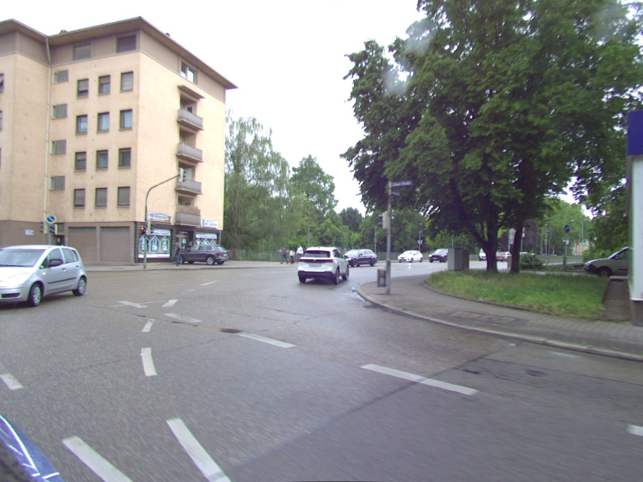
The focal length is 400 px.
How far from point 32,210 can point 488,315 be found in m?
35.6

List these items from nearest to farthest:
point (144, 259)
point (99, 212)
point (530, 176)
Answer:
point (530, 176) < point (144, 259) < point (99, 212)

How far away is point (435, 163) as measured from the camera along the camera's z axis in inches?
576

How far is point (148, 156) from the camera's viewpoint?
31427 mm

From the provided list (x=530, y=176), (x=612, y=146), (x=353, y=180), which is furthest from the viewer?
(x=353, y=180)

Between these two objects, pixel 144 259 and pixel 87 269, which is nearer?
pixel 87 269

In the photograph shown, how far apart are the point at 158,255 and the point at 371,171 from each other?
20791 millimetres

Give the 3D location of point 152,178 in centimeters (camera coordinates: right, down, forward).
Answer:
(-1313, -477, 3189)

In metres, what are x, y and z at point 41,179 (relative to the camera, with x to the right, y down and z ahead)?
(-22.54, -4.85, 33.24)

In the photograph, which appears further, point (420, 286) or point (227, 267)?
point (227, 267)

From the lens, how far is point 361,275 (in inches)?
1015

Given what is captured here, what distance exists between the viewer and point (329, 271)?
55.9ft

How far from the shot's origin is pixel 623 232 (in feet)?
97.2

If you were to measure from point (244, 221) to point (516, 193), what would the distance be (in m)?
40.7

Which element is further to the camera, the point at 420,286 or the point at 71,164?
the point at 71,164

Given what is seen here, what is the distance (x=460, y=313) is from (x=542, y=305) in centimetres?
205

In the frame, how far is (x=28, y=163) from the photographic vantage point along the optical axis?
32369 mm

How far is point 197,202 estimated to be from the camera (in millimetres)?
36884

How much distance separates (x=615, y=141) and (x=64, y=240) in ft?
121

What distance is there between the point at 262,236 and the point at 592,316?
154 ft

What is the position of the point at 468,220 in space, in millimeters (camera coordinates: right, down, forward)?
(7531, -1021, 20218)

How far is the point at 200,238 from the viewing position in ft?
124

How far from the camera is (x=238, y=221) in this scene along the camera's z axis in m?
47.9
